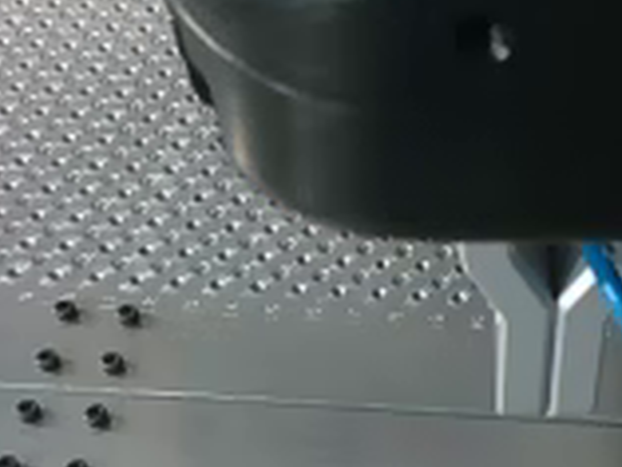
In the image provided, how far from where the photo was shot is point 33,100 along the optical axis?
2.333 feet

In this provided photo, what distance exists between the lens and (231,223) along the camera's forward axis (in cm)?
63.1

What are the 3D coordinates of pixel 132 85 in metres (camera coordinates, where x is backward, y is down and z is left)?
(-0.715, -0.084, 0.100)

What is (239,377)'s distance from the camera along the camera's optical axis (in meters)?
0.559

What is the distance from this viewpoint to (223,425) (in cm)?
54.0

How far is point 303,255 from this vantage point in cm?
61.2

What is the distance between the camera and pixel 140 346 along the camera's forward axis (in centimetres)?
57.8

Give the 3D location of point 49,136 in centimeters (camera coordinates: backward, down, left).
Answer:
(-68.8, -5.2, 14.1)

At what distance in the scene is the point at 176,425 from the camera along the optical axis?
54.2 centimetres

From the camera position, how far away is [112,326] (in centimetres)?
58.7

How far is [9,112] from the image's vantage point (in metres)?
0.705

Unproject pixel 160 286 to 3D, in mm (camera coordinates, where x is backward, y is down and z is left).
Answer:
(-603, 27, 73)

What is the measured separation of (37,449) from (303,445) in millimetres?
116
